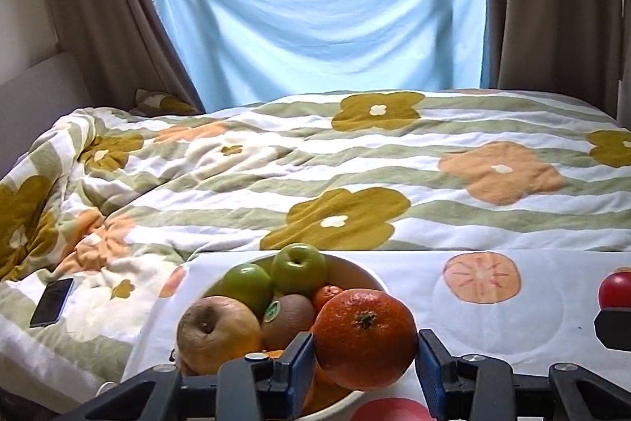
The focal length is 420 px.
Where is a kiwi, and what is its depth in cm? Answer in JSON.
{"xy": [290, 314], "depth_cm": 34.3}
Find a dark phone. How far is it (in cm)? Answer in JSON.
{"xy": [55, 296], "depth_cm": 70.6}
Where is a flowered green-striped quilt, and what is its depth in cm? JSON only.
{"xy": [114, 197], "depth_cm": 96.1}
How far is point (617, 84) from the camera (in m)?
1.26
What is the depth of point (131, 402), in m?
0.08
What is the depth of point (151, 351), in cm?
36.7
